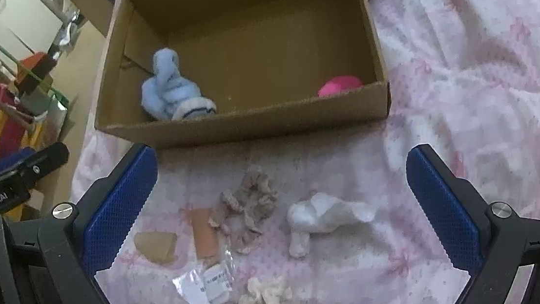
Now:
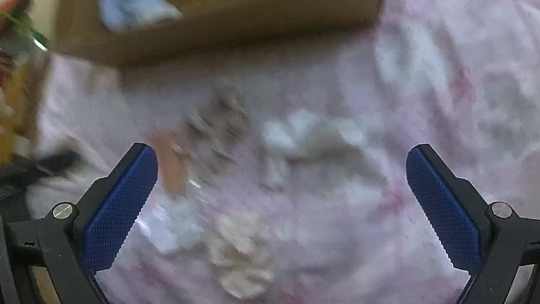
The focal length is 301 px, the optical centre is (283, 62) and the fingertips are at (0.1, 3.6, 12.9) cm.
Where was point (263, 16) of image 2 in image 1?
[290, 117]
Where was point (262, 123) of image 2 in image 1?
[288, 203]
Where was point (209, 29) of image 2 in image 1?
[241, 124]
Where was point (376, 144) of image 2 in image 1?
[384, 220]
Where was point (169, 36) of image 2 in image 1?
[208, 129]
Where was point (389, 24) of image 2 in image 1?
[396, 118]
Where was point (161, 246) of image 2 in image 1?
[193, 303]
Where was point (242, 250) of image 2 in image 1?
out of view
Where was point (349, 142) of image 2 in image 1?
[361, 219]
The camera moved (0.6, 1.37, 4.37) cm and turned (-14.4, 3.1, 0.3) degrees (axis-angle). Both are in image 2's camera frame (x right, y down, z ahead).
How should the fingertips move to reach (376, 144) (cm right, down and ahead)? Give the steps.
Match in image 1: (384, 220)
Lens distortion: too large to triangulate
Estimated depth ~ 18.1 cm
Right of the camera ~ 5.9 cm
Down from the camera ~ 5.3 cm
From the fingertips = (right, down, depth) - fingertips = (5.9, 5.3, 18.1) - (0.1, 3.6, 12.9) = (5.8, 1.7, 5.2) cm
Between the fingers? no
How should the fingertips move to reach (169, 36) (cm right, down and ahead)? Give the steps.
Match in image 1: (208, 129)
Lens distortion: too large to triangulate
Estimated depth ~ 21.3 cm
Right of the camera ~ -8.6 cm
Down from the camera ~ -1.9 cm
From the fingertips = (right, down, depth) - fingertips = (-8.6, -1.9, 21.3) - (0.1, 3.6, 12.9) = (-8.7, -5.5, 8.4) cm
Between the fingers? no
